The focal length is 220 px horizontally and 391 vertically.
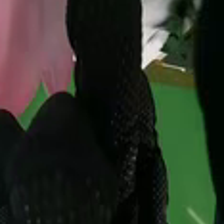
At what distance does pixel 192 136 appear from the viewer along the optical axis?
4.197ft

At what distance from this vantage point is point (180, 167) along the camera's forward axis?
49.80 inches

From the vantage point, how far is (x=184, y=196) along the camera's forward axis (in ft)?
4.169

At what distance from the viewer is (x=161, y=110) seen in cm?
123.8

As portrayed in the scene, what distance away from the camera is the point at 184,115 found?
126.9 cm

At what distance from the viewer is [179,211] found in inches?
49.81

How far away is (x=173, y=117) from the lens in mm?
1254

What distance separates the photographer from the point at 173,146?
125.5cm
